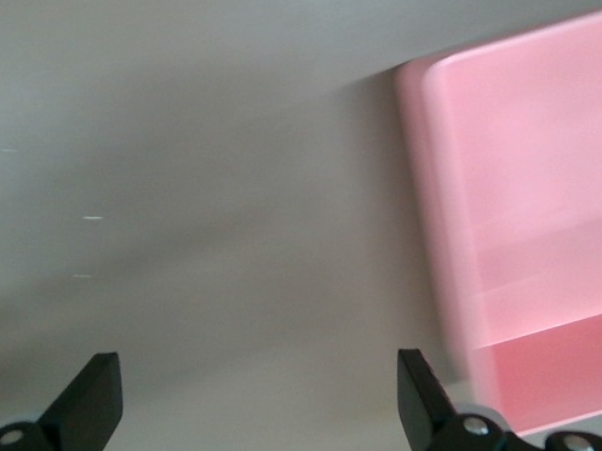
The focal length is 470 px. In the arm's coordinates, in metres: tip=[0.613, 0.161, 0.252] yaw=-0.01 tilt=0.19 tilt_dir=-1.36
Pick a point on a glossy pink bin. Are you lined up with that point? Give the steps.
Glossy pink bin: at (543, 130)
Spot straight below the gripper: (262, 170)
Gap right in the picture: about 0.250 m
Gap up in the picture: about 0.029 m
Picture right, in the arm's axes = (cos(yaw), sin(yaw)) = (cos(-0.01), sin(-0.01)) = (1.000, -0.010)
Picture up, in the arm's axes = (-sin(yaw), cos(yaw)) = (0.010, 1.000)
Move = gap right * picture right + gap up * picture up = 0.250 * (1.000, -0.010) + 0.029 * (0.010, 1.000) = (0.250, 0.027) m
Target = tip + move = (0.613, 0.161) + (0.250, 0.027) = (0.863, 0.188) m
Length of the move = sqrt(0.250^2 + 0.027^2) = 0.251 m
Lined up (within 0.02 m)? 0.251 >= 0.02, so no
